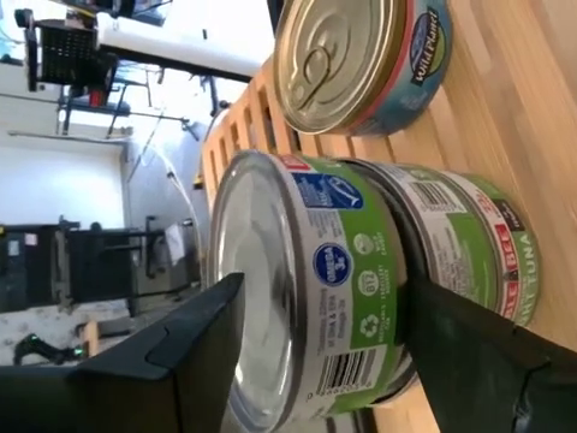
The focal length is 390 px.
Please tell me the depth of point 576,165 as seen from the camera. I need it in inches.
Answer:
5.3 in
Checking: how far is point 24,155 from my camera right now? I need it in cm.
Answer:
382.2 cm
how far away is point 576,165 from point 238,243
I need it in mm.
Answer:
119 mm
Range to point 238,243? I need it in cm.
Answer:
12.1 cm
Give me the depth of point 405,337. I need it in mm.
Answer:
101 mm
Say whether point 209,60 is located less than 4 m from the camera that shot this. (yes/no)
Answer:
Yes
